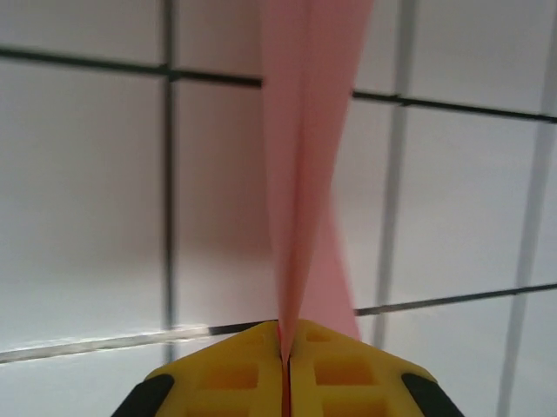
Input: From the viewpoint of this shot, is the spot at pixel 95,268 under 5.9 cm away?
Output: Nope
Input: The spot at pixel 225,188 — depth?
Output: 13.4 cm
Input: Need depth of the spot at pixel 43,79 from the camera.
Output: 10.9 cm
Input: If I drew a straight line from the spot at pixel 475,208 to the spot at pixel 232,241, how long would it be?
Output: 13.1 cm
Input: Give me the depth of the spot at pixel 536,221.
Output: 20.0 cm
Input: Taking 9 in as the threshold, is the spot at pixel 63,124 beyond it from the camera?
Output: Nope
